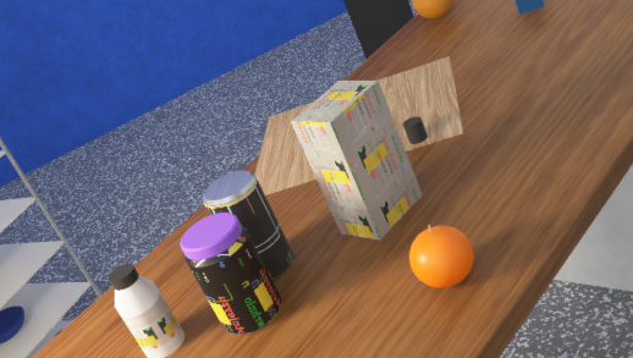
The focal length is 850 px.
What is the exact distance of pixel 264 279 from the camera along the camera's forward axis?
0.908 metres

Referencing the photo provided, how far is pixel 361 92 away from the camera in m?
0.942

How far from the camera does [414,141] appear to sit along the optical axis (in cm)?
113.7

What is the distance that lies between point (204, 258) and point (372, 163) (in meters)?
0.220

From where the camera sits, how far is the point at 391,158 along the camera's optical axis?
97.8 centimetres

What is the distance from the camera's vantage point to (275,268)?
98.0 centimetres

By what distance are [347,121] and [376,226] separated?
0.130m

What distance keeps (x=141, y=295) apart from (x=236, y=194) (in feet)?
0.488

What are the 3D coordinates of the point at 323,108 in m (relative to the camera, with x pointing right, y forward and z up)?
(0.007, 0.945, 0.078)

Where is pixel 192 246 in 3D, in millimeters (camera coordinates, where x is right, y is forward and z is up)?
(-128, 875, -69)

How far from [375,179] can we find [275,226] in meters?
0.127

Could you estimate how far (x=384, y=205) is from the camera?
975 millimetres

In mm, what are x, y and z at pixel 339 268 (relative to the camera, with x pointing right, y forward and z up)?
(26, 960, -101)

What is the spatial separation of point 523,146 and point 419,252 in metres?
0.271

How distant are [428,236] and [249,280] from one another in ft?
0.635

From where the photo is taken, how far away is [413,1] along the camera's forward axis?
4.897ft

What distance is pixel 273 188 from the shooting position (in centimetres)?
118.9

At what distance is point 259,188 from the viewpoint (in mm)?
959
